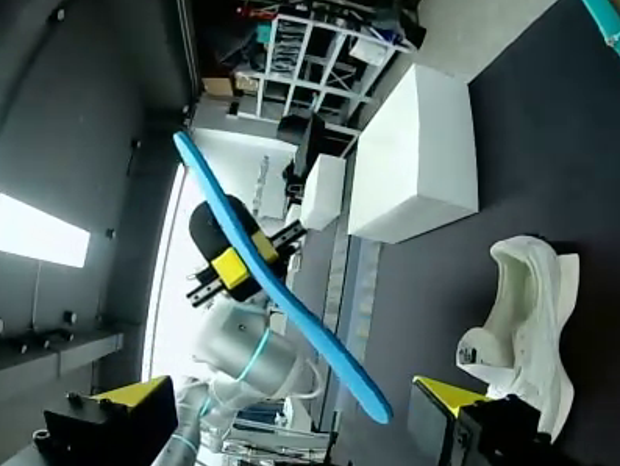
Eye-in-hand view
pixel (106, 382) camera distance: 405 cm
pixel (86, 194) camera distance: 341 cm
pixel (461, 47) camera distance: 198 cm
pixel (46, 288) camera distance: 268 cm
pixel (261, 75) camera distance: 387 cm
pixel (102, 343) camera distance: 354 cm
